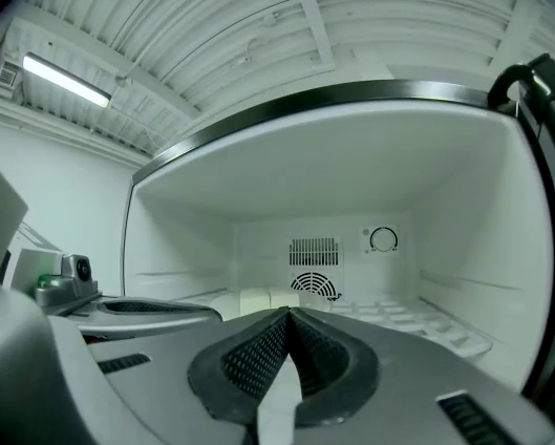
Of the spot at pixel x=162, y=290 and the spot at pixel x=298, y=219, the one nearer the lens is the spot at pixel x=162, y=290.
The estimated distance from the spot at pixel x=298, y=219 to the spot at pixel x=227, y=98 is two hundred seventy-two centimetres.
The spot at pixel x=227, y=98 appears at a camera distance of two hundred five centimetres.
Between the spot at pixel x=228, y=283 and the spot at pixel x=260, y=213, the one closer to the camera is the spot at pixel x=260, y=213.
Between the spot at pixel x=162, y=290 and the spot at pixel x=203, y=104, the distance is three hundred sixteen centimetres.
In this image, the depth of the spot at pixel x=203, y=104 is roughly two hundred twenty-five centimetres.
